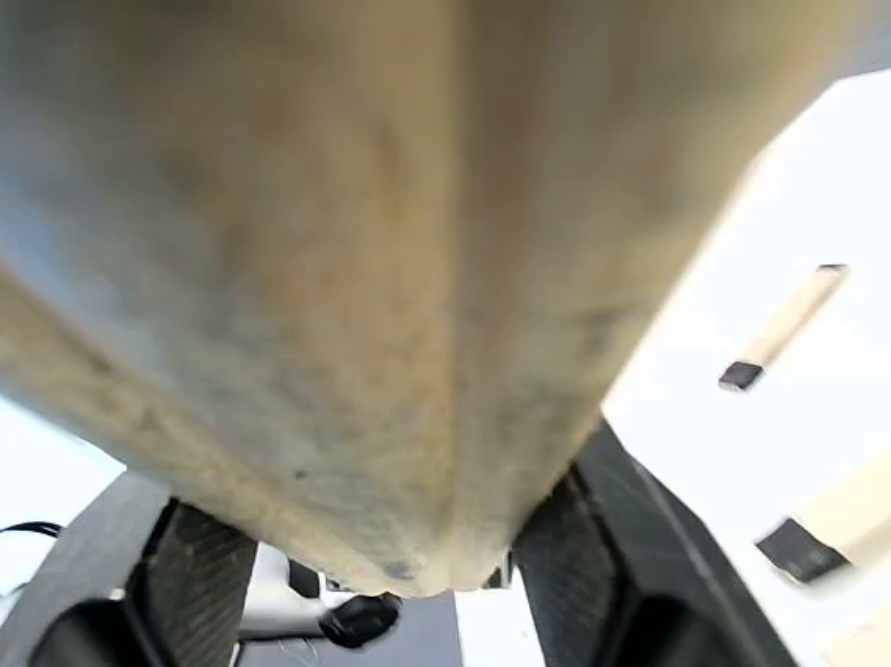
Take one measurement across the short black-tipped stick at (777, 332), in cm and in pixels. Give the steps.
Actual span ~ 14.0 cm
Endpoints: (729, 390), (836, 263)
Span in pixels = sqrt((836 - 729)**2 + (390 - 263)**2) = 166 px
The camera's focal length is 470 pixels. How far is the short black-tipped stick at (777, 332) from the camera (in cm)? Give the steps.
Depth = focal length * actual span / span in pixels = 470 * 14.0 / 166 = 39.6 cm
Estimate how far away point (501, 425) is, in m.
0.055
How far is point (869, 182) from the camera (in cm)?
43.4
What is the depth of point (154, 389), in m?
0.048
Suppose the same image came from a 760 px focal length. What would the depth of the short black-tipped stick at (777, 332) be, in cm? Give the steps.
Depth = focal length * actual span / span in pixels = 760 * 14.0 / 166 = 64.1 cm
